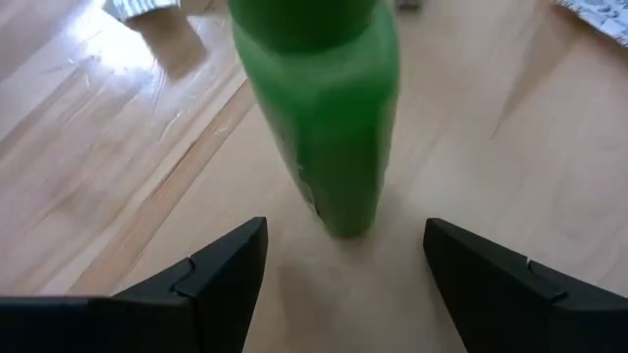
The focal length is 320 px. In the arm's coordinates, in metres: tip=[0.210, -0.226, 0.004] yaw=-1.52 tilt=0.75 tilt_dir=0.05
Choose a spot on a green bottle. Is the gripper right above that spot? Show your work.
Green bottle: at (319, 109)
Where the gripper would land: (345, 234)
Error right in the image ≈ -0.010 m
Error up in the image ≈ 0.006 m
Image right, in the arm's axes = (cos(yaw), sin(yaw)) = (cos(-1.52), sin(-1.52)) = (0.051, -0.999)
Image up, in the arm's axes = (-sin(yaw), cos(yaw)) = (0.999, 0.051)
Move = error right * image right + error up * image up = -0.010 * (0.051, -0.999) + 0.006 * (0.999, 0.051) = (0.005, 0.010) m
Goal = tip + move = (0.210, -0.226) + (0.005, 0.010) = (0.215, -0.216) m
Distance to move = sqrt(0.005^2 + 0.010^2) = 0.011 m
Lined up (within 0.02 m)? 0.011 < 0.02, so yes
